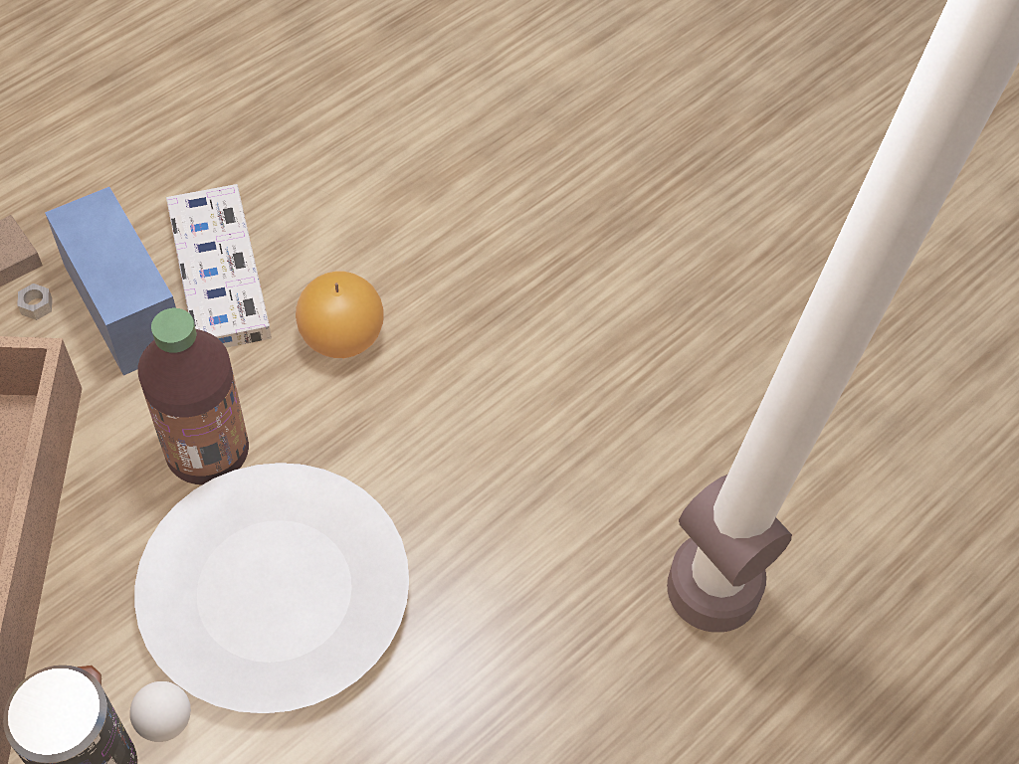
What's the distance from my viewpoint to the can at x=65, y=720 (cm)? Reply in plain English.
Along the camera's viewing axis, the can at x=65, y=720 is 96.1 cm out.
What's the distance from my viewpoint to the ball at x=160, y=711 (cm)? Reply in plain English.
Along the camera's viewing axis, the ball at x=160, y=711 is 104.9 cm out.
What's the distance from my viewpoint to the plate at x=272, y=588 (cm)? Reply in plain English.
Along the camera's viewing axis, the plate at x=272, y=588 is 114.2 cm out.
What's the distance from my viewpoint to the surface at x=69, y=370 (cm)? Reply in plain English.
Along the camera's viewing axis, the surface at x=69, y=370 is 119.5 cm out.
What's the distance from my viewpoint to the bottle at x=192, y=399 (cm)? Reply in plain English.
Along the camera's viewing axis, the bottle at x=192, y=399 is 108.8 cm out.
